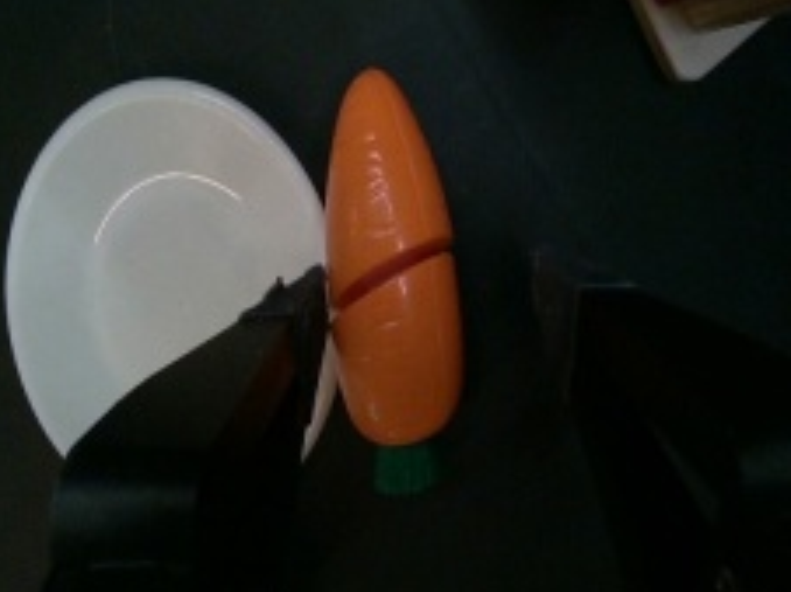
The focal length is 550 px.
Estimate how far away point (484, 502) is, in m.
0.16
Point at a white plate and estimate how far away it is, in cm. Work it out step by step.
Pixel: (159, 211)
Opposite edges: (11, 326), (270, 134)
Span in the image = √((270 - 11)² + (326 - 134)²) = 322 px
Actual span ≈ 8.2 cm
Distance from the camera = focal length × actual span / span in the image = 550 × 8.2 / 322 = 14.0 cm
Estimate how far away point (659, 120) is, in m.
0.15
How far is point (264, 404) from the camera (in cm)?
9.6
